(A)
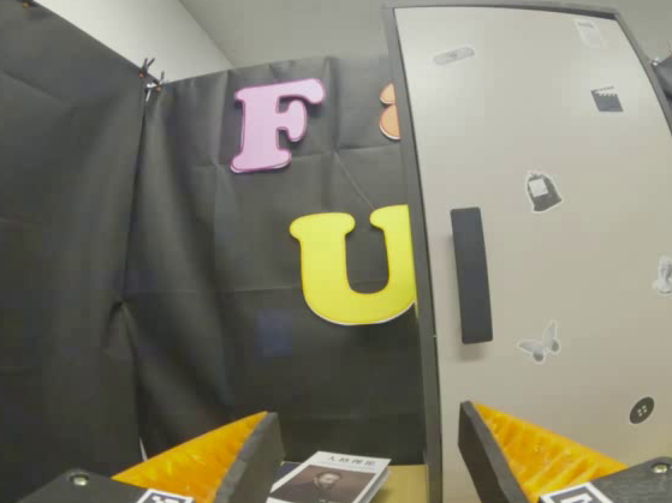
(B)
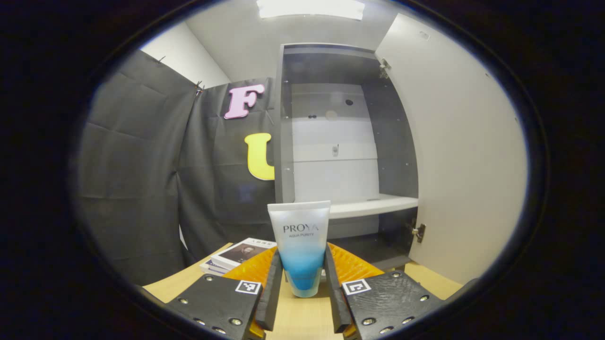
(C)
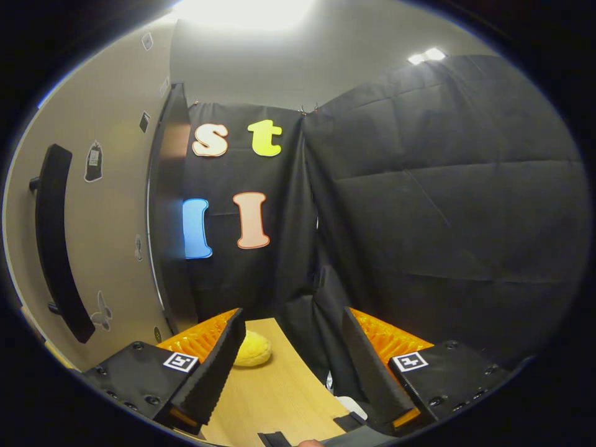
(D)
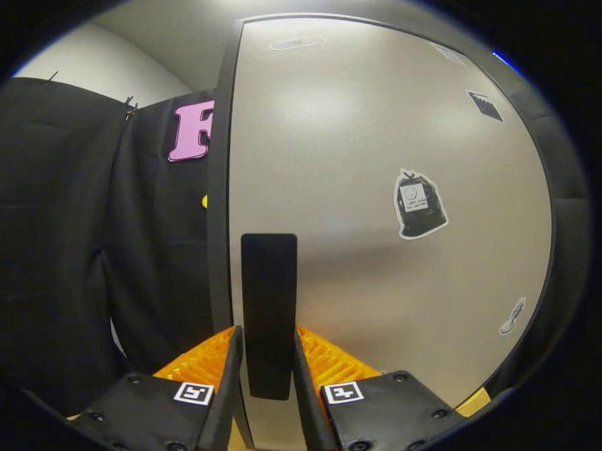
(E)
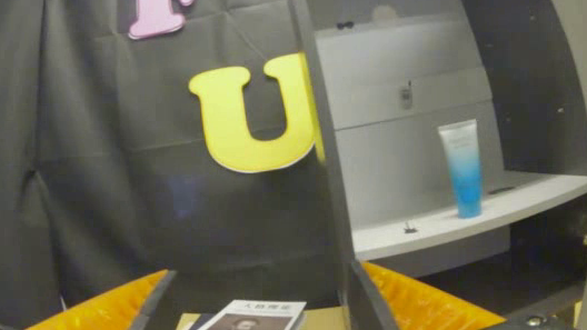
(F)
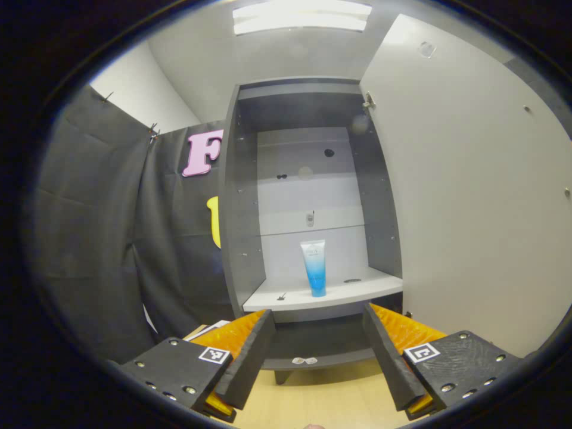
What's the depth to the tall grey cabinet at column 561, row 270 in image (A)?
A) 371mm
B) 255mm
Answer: A
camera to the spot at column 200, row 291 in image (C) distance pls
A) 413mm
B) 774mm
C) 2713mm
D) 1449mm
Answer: B
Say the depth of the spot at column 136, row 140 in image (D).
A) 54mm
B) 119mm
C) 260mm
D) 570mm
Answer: D
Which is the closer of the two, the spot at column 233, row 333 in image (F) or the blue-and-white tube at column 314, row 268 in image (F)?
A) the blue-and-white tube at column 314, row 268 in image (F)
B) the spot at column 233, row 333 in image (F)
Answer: B
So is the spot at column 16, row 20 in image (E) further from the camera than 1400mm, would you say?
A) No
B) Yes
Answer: A
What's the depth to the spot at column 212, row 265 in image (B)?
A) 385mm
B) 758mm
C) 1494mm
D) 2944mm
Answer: A
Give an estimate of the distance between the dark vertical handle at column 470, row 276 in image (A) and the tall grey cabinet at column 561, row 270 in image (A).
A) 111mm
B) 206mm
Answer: A
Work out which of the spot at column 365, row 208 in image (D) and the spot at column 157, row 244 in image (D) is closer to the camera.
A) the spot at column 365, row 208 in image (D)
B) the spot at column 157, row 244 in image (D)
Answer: A
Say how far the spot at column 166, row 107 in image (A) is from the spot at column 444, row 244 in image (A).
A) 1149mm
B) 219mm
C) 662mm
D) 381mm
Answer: A
